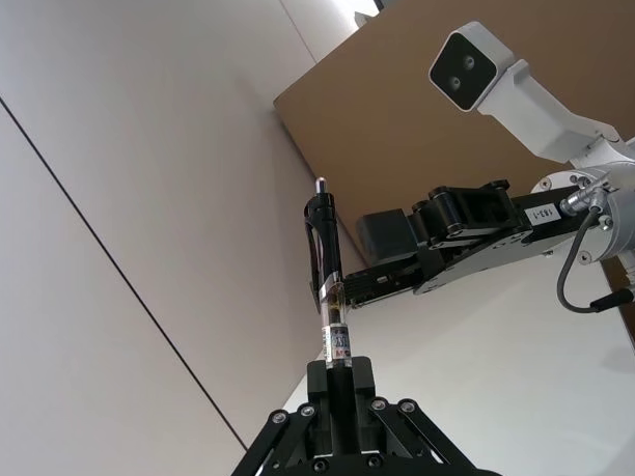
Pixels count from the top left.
| sensor-to-slim black pen near x=327, y=274 distance | 182 millimeters |
| point x=613, y=157–the slim black pen near x=327, y=274 distance | 214 millimeters |
| point x=171, y=211 depth from viewpoint | 658 millimeters |
| depth reading for point x=212, y=14 | 888 millimeters |
| measured distance point x=56, y=425 to point x=590, y=9 | 942 millimeters |
